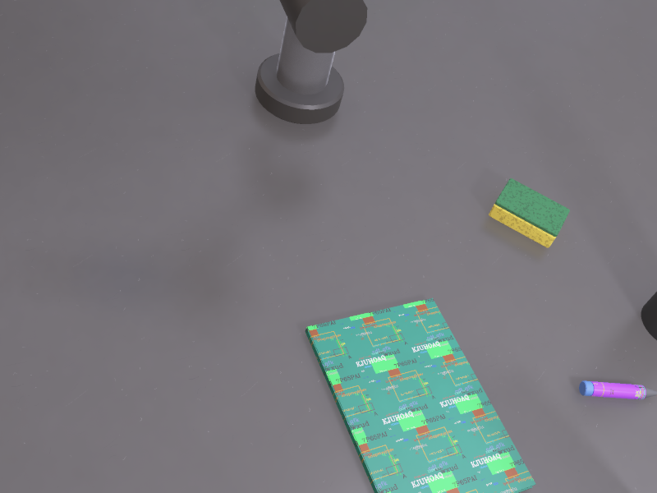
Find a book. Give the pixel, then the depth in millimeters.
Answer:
(415, 404), 819 millimeters

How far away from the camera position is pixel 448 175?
3.538 ft

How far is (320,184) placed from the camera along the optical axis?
3.328 feet

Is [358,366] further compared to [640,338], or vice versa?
[640,338]

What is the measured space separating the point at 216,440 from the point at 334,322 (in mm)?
193

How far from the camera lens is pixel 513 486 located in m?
0.782

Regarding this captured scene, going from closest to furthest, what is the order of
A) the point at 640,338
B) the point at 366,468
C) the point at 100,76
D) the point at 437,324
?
the point at 366,468
the point at 437,324
the point at 640,338
the point at 100,76

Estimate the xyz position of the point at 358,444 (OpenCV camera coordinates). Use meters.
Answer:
(0.031, 0.203, 0.776)

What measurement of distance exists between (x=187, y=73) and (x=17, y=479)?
2.043 ft

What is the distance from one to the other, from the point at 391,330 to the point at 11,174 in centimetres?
49.2

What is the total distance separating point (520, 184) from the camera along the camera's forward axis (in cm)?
105.1

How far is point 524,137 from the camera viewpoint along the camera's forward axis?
1.169 metres

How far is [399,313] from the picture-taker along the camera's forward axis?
893 millimetres

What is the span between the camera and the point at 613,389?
2.881 ft

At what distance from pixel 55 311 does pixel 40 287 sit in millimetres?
36

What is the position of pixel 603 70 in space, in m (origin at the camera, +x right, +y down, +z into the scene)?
(0.484, -0.310, 1.337)

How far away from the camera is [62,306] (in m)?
0.817

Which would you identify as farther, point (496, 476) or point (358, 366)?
point (358, 366)
